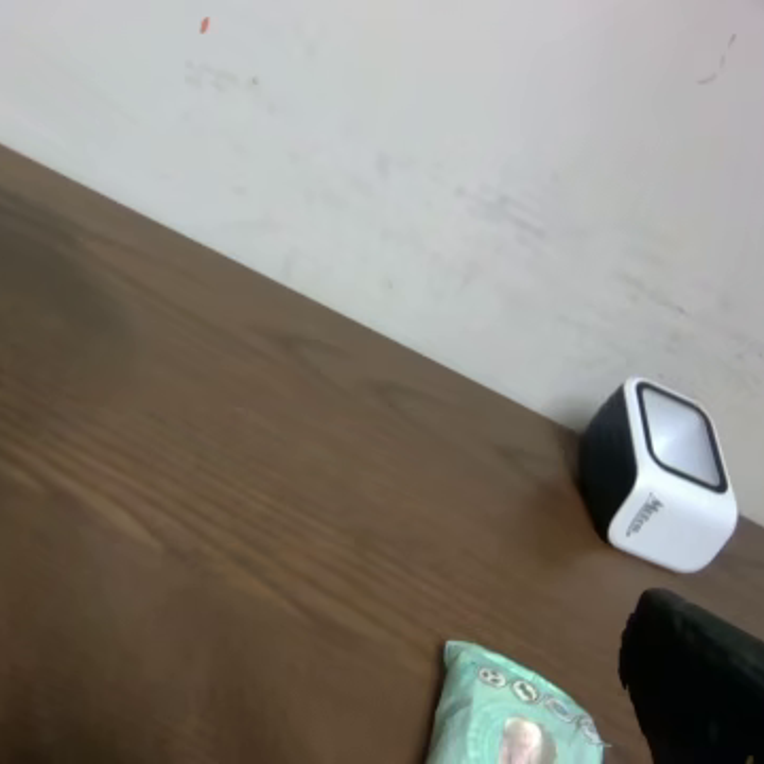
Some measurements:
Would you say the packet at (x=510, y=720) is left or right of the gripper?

Right

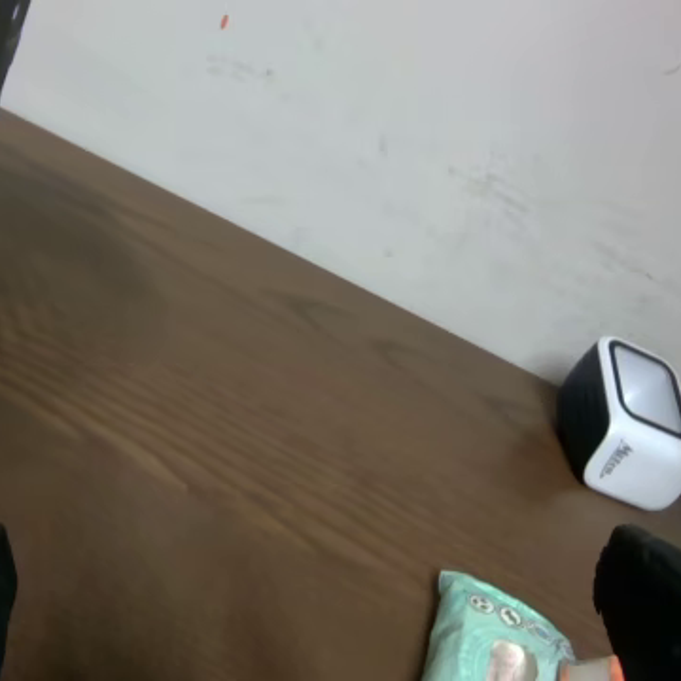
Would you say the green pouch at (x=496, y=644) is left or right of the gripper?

Right

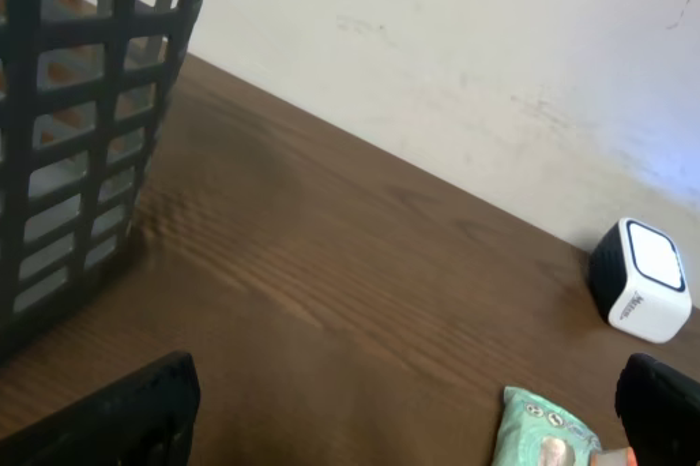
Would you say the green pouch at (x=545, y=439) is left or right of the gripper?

Right

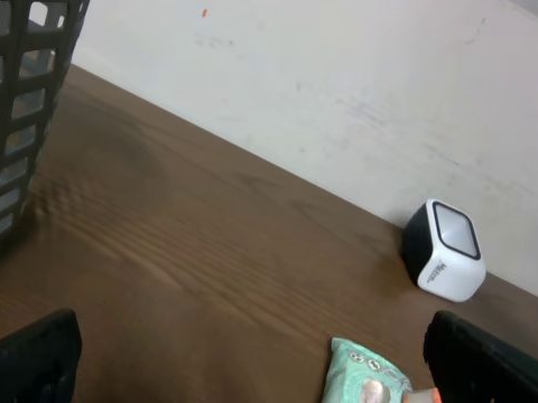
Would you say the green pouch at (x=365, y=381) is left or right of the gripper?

Right

